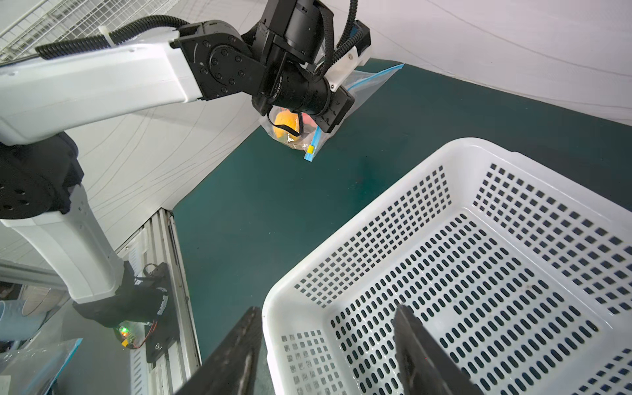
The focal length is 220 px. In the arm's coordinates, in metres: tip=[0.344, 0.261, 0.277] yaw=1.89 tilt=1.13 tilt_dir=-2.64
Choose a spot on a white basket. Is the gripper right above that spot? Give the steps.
White basket: pixel (488, 243)
Where the gripper would land: (393, 353)
Error right in the image ≈ 0.151 m
Error up in the image ≈ 0.118 m
Image right, in the arm's axes = (cos(yaw), sin(yaw)) = (cos(1.89), sin(1.89)) = (-0.314, 0.949)
Image up, in the arm's axes = (-sin(yaw), cos(yaw)) = (-0.949, -0.314)
Move = error right × image right + error up × image up = 0.151 × (-0.314, 0.949) + 0.118 × (-0.949, -0.314) = (-0.159, 0.106) m
New position = tip + move = (0.344, 0.261) + (-0.159, 0.106) = (0.185, 0.367) m
Distance to move = √((-0.159)² + 0.106²) = 0.191 m
Lined up (within 0.02 m)? 0.191 ≥ 0.02, so no
